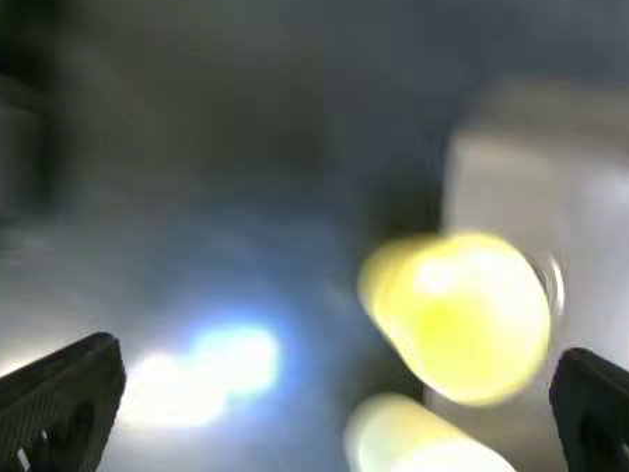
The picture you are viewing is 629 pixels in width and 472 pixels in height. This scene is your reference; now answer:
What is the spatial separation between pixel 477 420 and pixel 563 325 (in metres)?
0.10

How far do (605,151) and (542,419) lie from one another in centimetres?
20.3

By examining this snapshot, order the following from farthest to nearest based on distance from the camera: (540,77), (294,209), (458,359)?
1. (540,77)
2. (294,209)
3. (458,359)

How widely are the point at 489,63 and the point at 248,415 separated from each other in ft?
0.90

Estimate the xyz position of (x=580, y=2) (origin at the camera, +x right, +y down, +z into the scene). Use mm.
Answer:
(193, -170, 324)

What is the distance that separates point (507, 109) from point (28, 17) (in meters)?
0.29

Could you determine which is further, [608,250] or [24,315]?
[608,250]

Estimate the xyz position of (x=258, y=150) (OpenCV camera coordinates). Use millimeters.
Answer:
(-32, -50, 263)

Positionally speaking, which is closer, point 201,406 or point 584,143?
point 201,406

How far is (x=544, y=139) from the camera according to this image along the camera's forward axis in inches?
12.49

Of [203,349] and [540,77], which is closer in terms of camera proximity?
[203,349]

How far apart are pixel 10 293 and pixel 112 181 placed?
77 millimetres

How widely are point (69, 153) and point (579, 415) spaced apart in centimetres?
24.6

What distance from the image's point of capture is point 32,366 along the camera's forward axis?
0.259 ft

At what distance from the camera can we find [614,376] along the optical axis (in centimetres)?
8.2

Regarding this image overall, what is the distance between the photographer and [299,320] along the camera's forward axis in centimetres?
27.4

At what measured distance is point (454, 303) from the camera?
22.8cm

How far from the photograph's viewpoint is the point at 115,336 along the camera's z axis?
247 mm

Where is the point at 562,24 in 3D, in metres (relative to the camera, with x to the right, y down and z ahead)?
(0.178, -0.151, 0.320)

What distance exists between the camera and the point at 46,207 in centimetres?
23.6

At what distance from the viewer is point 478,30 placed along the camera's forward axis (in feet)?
0.98

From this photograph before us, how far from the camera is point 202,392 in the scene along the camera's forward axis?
26.1cm

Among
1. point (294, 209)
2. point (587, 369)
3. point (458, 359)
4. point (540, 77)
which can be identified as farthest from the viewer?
point (540, 77)
